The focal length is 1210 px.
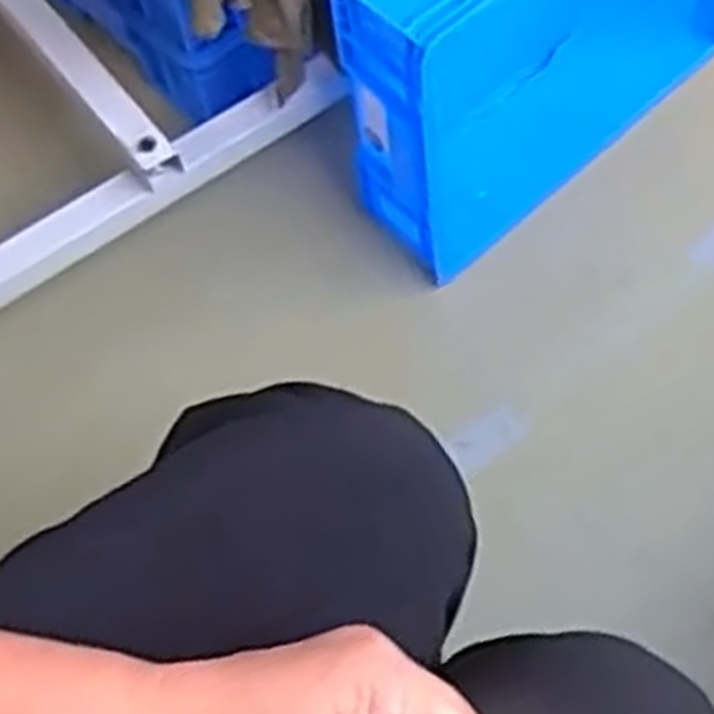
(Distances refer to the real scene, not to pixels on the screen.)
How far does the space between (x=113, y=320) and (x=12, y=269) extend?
0.137 m

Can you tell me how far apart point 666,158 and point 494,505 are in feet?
1.929

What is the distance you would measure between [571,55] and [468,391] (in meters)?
0.380

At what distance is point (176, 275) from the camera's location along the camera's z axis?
3.581ft

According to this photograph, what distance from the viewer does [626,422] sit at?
0.967 metres

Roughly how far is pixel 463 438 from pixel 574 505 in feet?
0.345

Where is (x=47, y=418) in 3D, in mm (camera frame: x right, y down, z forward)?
(-258, 51, 1063)

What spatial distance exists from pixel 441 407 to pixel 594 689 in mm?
494

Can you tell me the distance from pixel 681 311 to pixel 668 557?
19.8 cm

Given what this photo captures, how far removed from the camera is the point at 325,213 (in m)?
1.258

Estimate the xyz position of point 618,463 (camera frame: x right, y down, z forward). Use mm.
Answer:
(212, 87, 969)

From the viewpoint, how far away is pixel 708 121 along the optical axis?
1.358 metres

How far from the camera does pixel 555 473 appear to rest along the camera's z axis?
0.977 meters

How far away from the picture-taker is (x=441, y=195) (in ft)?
3.501

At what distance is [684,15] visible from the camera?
1104 mm

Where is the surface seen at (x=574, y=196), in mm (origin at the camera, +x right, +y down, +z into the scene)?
(258, -190, 1405)

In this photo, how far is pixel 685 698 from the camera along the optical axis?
0.496 metres

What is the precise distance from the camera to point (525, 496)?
979 mm
